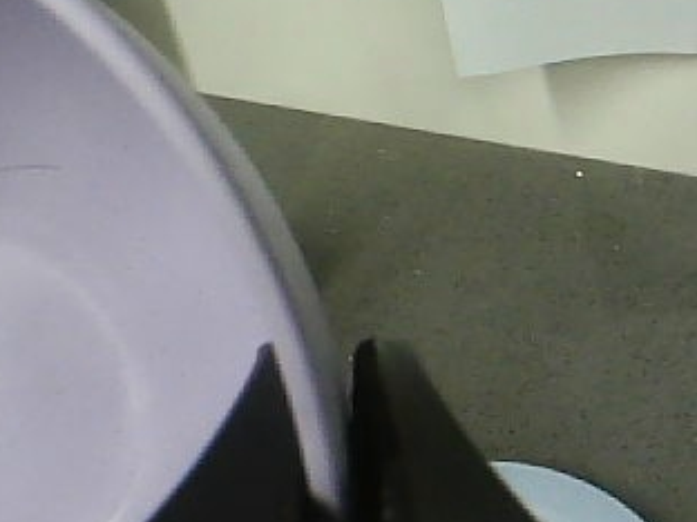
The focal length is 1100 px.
i need the depth for pixel [273, 155]
1: 2.087 m
2: 3.040 m
3: 1.432 m
4: 0.983 m
-> 4
Where along the depth axis is pixel [213, 344], counting from the camera?
1: 0.151 m
2: 0.071 m
-> 1
distance from camera to pixel [68, 286]?
1: 0.085 m
2: 0.164 m
3: 0.317 m
-> 2
Under 1.4 m from the camera, pixel [459, 364]?
1: No
2: Yes
-> 2
Which is closest to the camera between pixel [631, 228] and pixel [48, 79]?
1: pixel [48, 79]
2: pixel [631, 228]
-> 1
Checking: how far is pixel [157, 346] from my camera right now?
1: 1.282 m
2: 0.159 m
3: 0.640 m
4: 0.319 m
-> 2
Using depth, how far is pixel [273, 155] from pixel [48, 79]?
1: 0.844 m
2: 0.396 m
3: 0.087 m
4: 0.186 m
-> 1
